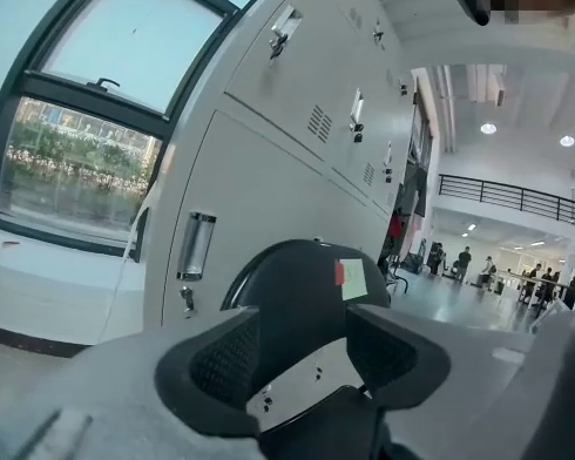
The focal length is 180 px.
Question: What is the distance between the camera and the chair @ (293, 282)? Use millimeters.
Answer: That's 232 mm.

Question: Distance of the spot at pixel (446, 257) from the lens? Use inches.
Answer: Roughly 211.8 in.

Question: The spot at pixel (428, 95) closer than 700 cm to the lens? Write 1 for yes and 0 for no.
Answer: 1

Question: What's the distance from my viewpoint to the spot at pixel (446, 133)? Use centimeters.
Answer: About 414.8 cm from the camera.

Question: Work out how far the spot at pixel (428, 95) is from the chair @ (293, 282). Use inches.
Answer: The distance is about 222.8 in.

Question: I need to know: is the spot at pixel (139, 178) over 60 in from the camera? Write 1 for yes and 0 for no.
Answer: 0

